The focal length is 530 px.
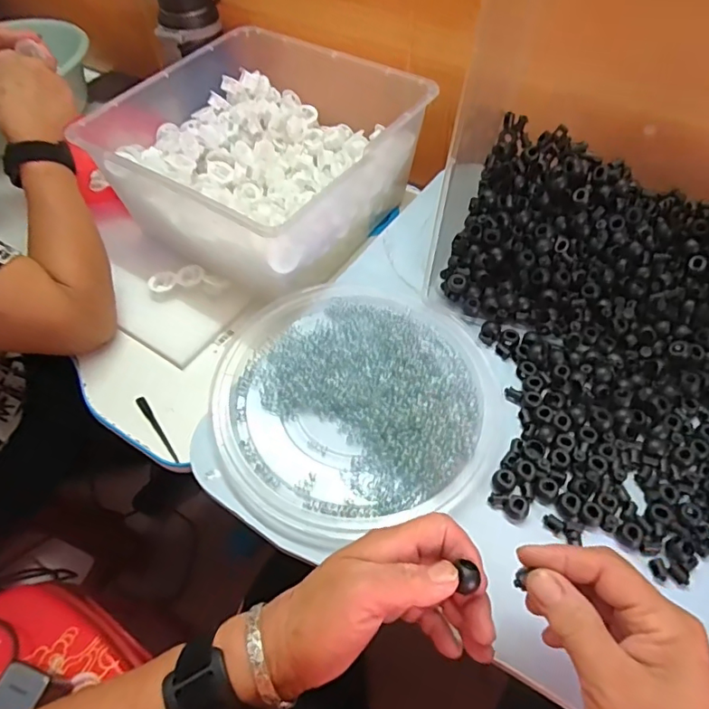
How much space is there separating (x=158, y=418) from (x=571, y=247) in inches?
17.16

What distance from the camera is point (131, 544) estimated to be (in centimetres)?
97.1

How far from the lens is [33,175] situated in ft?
1.686

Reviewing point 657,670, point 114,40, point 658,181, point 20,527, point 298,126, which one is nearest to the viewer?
point 657,670

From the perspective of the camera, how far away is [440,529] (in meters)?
0.304

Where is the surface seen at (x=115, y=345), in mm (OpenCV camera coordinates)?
(-262, -10, 577)

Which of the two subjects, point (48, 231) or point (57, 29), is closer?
point (48, 231)

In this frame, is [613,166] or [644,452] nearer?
[644,452]

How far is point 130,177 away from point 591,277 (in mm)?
484

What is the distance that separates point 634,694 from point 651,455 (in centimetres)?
22.7

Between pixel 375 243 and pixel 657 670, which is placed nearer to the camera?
pixel 657 670

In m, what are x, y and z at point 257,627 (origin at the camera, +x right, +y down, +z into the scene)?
(-0.053, 0.150, 0.290)

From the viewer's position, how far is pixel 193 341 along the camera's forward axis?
1.883 ft

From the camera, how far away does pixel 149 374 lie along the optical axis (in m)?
0.555

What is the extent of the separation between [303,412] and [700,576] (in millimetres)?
313

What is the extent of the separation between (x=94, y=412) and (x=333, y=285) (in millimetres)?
273

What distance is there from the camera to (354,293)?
51.3 cm

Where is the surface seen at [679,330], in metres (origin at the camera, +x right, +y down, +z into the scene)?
(0.284, -0.021, 0.462)

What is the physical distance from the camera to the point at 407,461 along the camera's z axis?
1.330 ft

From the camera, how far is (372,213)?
63.8 cm

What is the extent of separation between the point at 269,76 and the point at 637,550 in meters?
0.678

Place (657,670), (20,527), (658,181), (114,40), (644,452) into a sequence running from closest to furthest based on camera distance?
(657,670) → (644,452) → (658,181) → (20,527) → (114,40)

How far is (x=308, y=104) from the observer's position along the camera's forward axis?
2.335ft
